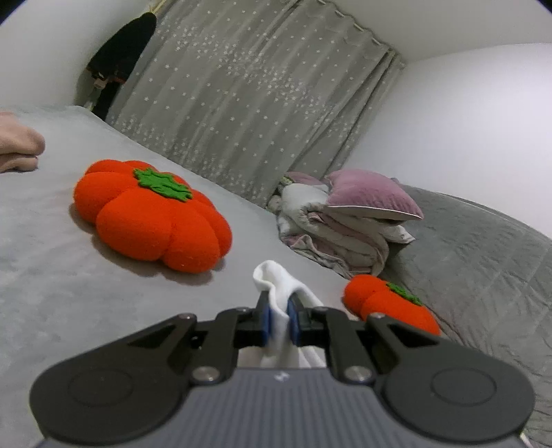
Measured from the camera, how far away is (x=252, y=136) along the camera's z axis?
2.293 metres

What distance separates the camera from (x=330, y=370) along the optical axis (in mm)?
63

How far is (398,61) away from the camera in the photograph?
7.318ft

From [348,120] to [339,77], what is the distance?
0.479 m

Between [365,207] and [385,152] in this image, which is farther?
[385,152]

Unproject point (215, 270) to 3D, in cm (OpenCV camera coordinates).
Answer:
(-14.7, 7.3, 55.5)

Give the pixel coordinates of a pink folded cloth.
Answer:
(17, 148)

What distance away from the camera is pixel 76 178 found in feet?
1.589

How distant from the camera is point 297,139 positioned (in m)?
2.378

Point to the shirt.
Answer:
(276, 286)

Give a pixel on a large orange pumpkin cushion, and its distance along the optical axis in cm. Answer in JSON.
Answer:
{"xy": [151, 214], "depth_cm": 40.6}

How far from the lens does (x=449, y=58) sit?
5.188ft

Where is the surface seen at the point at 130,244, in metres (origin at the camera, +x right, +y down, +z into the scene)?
(-0.252, 0.013, 0.374)

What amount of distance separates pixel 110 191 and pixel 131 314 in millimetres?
234

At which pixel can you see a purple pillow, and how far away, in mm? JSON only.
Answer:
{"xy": [371, 192], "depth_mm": 1013}

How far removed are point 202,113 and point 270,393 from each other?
2.485 meters

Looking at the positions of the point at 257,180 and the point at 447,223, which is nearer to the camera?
the point at 447,223

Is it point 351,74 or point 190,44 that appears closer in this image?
point 190,44

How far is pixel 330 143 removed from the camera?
8.249ft

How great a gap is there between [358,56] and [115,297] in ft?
9.617

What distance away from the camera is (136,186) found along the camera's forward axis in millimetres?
440
